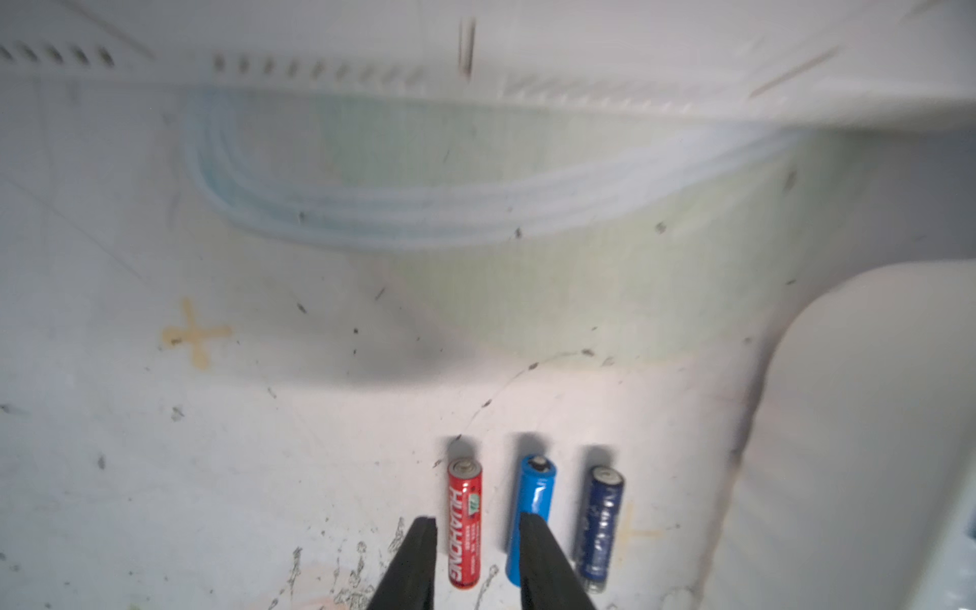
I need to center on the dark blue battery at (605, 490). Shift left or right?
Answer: right
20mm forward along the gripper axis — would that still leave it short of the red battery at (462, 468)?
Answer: yep
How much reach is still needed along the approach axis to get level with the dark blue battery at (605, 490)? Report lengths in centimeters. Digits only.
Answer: 3
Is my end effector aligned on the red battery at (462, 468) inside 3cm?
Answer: yep
